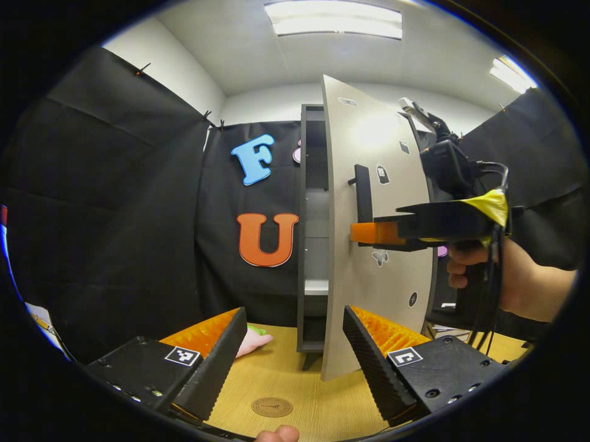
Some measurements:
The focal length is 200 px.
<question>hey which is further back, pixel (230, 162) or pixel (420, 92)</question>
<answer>pixel (420, 92)</answer>
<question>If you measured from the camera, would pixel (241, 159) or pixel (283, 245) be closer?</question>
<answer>pixel (283, 245)</answer>
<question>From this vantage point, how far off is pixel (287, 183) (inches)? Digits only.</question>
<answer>38</answer>
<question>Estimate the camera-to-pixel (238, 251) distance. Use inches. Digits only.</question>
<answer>36</answer>
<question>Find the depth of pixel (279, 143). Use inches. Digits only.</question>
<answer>41</answer>
